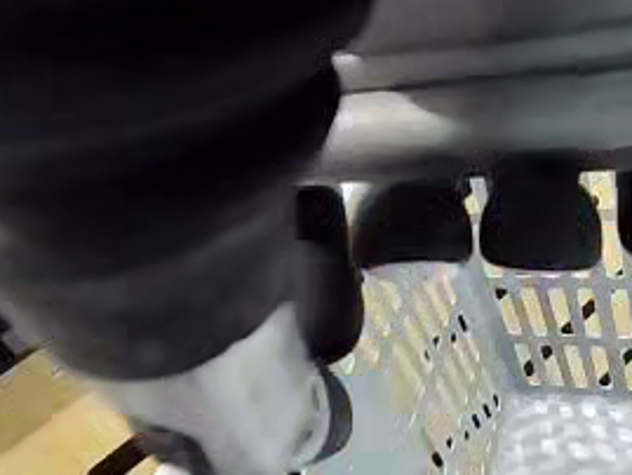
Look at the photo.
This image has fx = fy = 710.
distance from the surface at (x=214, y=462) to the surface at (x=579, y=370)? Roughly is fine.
About 31 centimeters.

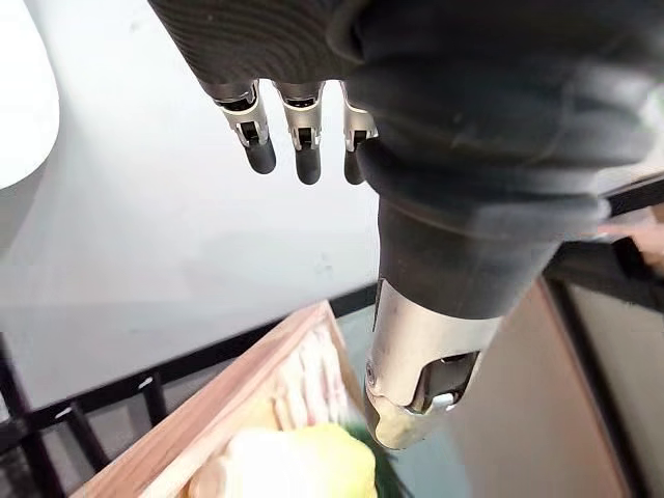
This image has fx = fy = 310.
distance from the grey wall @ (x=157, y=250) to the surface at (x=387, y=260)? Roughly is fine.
About 61 centimeters.

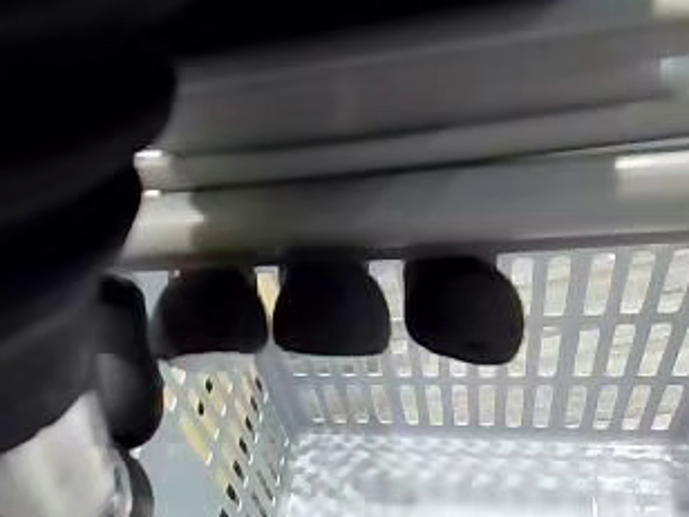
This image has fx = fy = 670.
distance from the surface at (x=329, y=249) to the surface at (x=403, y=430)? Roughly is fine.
About 29 centimeters.

